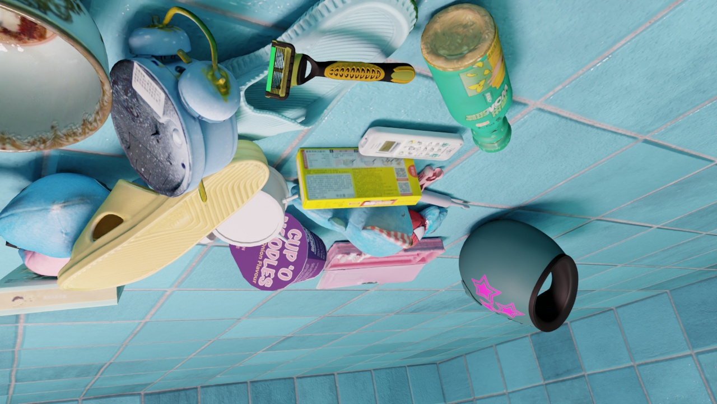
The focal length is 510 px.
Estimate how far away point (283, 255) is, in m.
0.77
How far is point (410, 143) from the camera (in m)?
0.63
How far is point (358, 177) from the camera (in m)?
0.64
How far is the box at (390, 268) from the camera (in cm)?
105.4
